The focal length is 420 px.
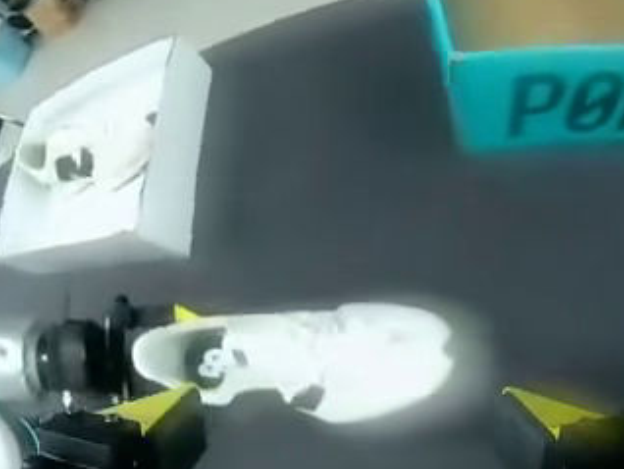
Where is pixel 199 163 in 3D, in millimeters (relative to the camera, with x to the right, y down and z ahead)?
(-153, -94, 539)

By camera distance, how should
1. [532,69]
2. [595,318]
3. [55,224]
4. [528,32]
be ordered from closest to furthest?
[532,69], [595,318], [528,32], [55,224]

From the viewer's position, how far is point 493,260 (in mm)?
372

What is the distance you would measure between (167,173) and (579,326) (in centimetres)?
47.9

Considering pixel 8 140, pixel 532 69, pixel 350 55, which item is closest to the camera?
pixel 532 69

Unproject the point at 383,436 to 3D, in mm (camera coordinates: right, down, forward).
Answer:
(66, 197, 365)

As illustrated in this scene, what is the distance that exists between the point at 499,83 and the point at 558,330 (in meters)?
0.231

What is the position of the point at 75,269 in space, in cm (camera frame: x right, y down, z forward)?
(-38.1, 5.4, 58.7)

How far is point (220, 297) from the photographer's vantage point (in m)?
0.472

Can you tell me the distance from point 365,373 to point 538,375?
6.56 inches

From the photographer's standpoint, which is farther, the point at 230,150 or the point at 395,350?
the point at 230,150

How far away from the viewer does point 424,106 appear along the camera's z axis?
0.442 meters

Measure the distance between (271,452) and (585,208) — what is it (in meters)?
0.414

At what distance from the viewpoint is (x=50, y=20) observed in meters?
2.313

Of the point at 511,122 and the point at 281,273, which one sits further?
the point at 281,273

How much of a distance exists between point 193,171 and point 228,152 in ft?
0.176

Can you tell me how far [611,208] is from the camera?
0.337m

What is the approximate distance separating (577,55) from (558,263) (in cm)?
19.8

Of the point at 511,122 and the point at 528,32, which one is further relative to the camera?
the point at 528,32

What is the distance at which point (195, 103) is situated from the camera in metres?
0.540

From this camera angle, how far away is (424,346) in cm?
32.3

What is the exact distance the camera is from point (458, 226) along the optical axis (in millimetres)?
393

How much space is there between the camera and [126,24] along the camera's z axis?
2156 mm
